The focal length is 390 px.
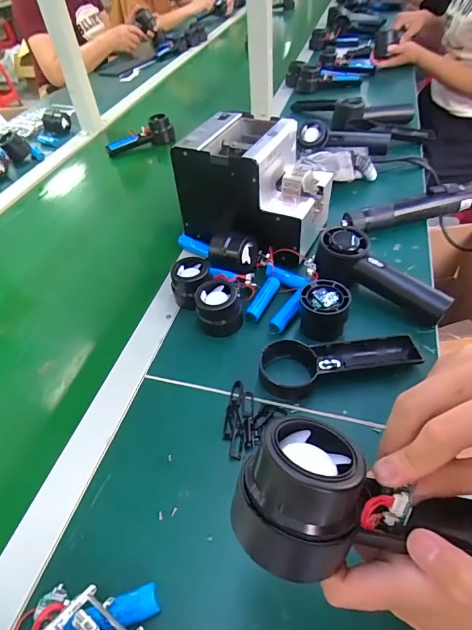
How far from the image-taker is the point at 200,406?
402 millimetres

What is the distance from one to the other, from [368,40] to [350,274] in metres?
1.182

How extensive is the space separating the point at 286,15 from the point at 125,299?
65.12 inches

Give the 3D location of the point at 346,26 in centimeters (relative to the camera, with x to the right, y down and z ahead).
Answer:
(37.8, -98.8, 134.1)

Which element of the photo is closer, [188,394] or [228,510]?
[228,510]

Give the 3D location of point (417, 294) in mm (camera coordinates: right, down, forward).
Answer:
(198, -23, 437)

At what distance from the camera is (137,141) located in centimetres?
83.3

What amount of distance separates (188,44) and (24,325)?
1103mm

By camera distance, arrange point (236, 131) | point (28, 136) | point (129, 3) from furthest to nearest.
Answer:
point (129, 3) > point (28, 136) > point (236, 131)

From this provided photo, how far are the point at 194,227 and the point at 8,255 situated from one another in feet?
1.987

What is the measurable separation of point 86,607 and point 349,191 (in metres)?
0.627

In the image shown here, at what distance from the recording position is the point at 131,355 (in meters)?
0.471

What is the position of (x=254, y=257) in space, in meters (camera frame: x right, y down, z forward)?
(0.025, -0.078, 0.524)

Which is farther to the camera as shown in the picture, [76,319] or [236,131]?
[76,319]

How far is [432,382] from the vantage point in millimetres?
189

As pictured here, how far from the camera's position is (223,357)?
1.442 ft

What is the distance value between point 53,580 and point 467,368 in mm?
324

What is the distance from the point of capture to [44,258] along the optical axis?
3.193 ft

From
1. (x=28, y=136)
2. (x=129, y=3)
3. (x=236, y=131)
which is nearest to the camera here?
(x=236, y=131)

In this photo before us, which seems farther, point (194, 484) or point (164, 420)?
point (164, 420)

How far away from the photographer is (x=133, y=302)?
47.10 inches

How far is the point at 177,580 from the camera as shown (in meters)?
0.300

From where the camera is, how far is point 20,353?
1.054 m
